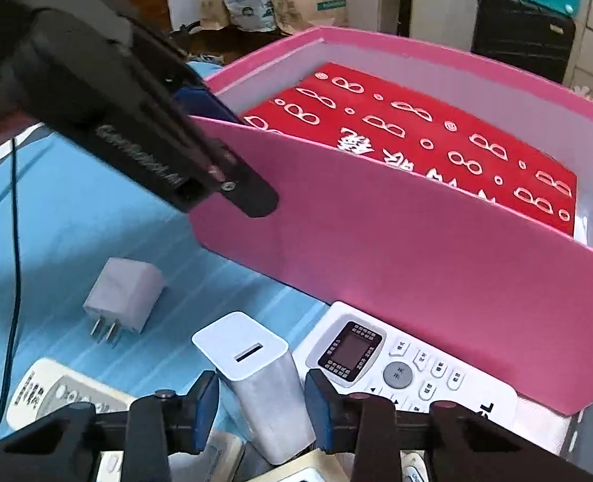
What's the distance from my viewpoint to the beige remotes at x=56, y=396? It's roughly 7.1 inches from the lens.
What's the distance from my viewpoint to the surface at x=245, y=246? It's roughly 9.8 inches from the lens.
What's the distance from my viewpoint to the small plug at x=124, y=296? It's roughly 9.1 inches from the lens.
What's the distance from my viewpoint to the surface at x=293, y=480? It's roughly 5.6 inches from the lens.
